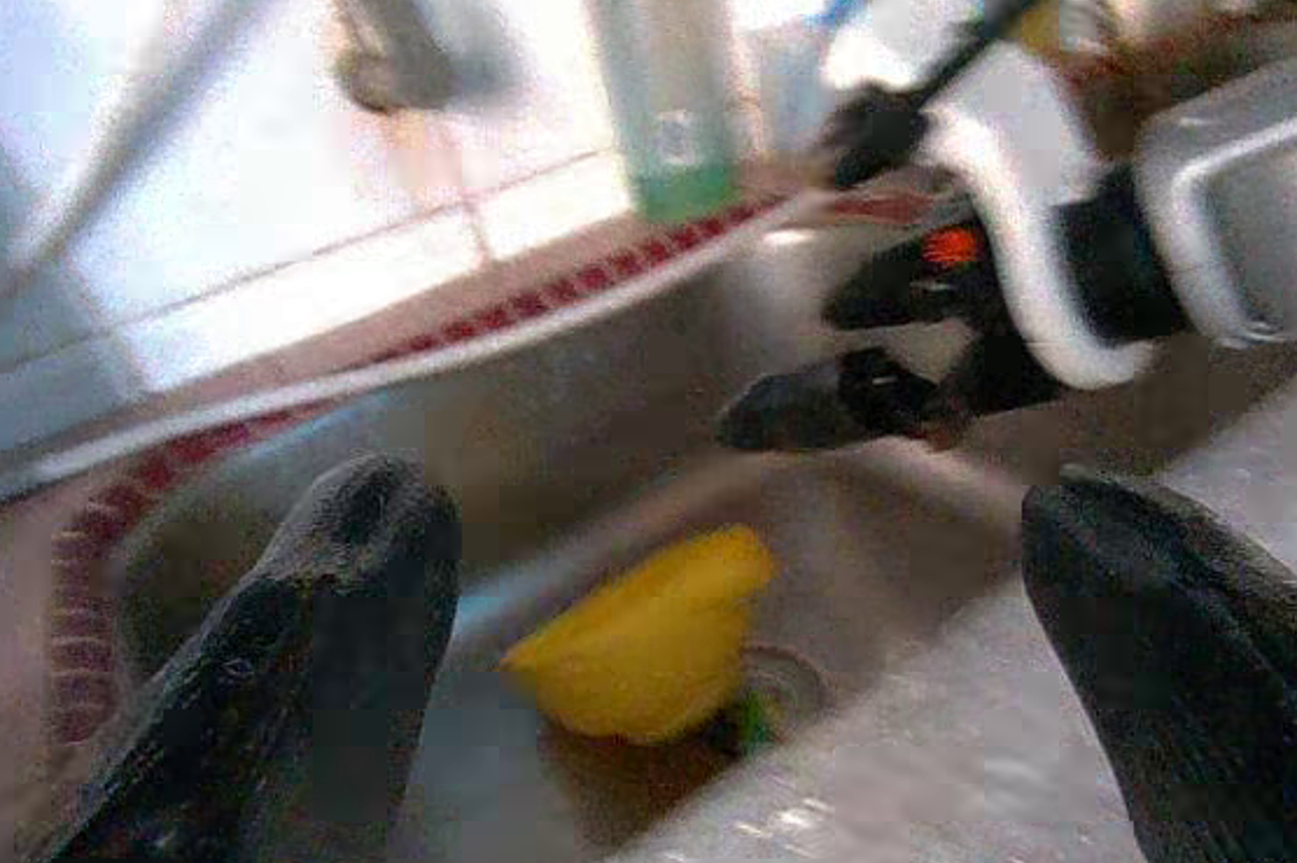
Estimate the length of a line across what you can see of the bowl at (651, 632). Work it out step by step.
Real size ≈ 7.4 cm
Opposite edges: (615, 578), (709, 718)
Size in pixels = √((709 - 615)² + (718 - 578)²) = 169 px
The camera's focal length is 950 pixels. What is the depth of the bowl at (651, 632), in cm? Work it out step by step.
Depth = focal length × real size / size in pixels = 950 × 7.4 / 169 = 41.6 cm
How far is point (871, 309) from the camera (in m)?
0.284
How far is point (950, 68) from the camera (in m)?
0.226
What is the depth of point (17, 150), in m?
0.397
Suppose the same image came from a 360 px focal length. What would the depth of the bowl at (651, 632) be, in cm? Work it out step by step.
Depth = focal length × real size / size in pixels = 360 × 7.4 / 169 = 15.8 cm
